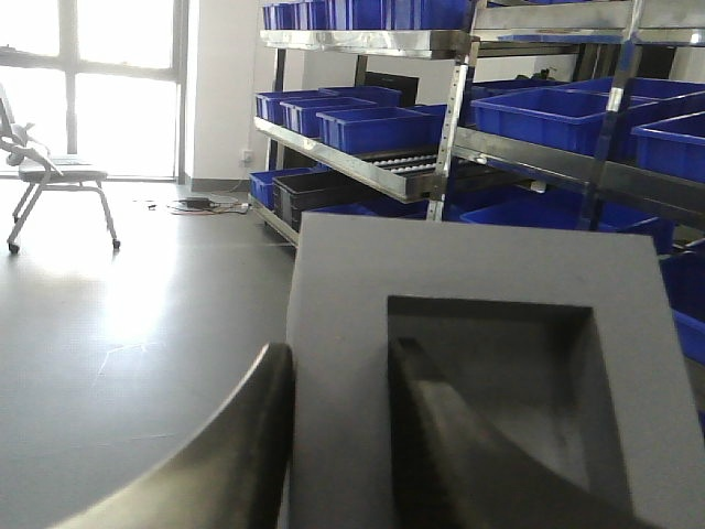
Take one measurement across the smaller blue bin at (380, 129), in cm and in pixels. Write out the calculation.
Actual span ≈ 52.8 cm
Opposite edges: (322, 134), (429, 126)
Span in the image = √((429 − 322)² + (134 − 126)²) = 107 px
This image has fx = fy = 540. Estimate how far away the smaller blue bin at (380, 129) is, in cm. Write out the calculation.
Distance from the camera = focal length × actual span / span in the image = 540 × 52.8 / 107 = 266.5 cm
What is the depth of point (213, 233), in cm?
363.0
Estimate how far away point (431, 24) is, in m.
2.01
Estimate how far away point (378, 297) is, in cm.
12.5
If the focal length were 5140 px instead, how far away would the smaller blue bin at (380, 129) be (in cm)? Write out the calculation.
Distance from the camera = focal length × actual span / span in the image = 5140 × 52.8 / 107 = 2536.4 cm
